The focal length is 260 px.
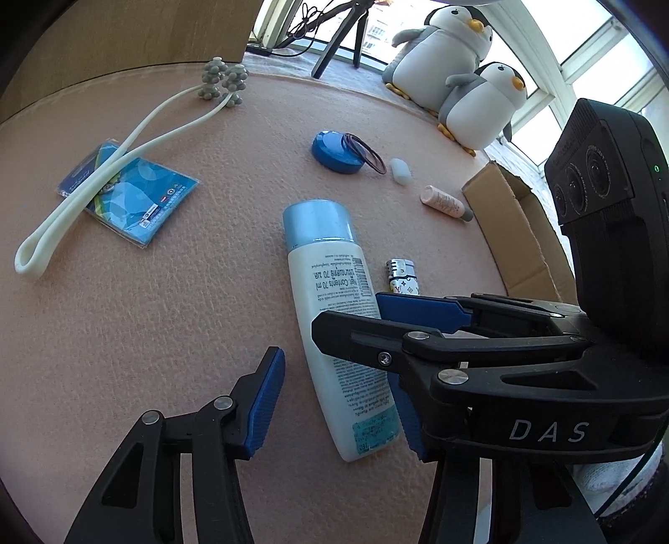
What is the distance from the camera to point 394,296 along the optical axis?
14.8cm

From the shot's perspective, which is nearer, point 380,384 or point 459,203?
point 380,384

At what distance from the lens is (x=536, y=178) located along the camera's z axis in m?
0.912

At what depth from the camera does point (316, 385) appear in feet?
0.393

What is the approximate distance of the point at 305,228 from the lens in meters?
0.137

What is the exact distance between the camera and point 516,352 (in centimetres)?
6.1

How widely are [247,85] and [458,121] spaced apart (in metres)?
0.363

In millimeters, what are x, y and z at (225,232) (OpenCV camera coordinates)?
(-67, -32, 143)

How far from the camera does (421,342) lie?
0.073m

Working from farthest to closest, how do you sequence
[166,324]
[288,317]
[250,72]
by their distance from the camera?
[250,72]
[288,317]
[166,324]

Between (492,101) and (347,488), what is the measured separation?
55.0 centimetres

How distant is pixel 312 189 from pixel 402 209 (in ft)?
0.292

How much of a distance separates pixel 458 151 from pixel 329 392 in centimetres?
46.7

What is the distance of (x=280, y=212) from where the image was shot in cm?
16.6

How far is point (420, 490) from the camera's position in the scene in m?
0.125

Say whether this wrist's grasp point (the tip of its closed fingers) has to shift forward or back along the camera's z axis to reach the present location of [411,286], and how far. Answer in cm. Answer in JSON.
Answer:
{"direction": "forward", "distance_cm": 4.5}

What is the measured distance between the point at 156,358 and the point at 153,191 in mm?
101

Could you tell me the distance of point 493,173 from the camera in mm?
253

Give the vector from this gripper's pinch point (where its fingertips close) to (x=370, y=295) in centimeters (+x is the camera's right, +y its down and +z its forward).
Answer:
(1.9, -3.0, 0.7)

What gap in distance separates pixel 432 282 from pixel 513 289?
0.135 meters

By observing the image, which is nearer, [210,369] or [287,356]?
[210,369]

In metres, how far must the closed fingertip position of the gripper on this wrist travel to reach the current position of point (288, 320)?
0.032

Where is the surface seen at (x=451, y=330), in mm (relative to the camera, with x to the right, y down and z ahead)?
(62, 25, 128)

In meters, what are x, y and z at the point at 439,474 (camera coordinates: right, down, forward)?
(0.027, 0.049, 0.050)

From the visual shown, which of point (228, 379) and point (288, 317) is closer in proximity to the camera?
point (228, 379)

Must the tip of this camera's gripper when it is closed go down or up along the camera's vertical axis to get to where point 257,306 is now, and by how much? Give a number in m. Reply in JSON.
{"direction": "up", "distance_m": 0.024}

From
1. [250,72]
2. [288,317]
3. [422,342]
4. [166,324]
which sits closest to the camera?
[422,342]
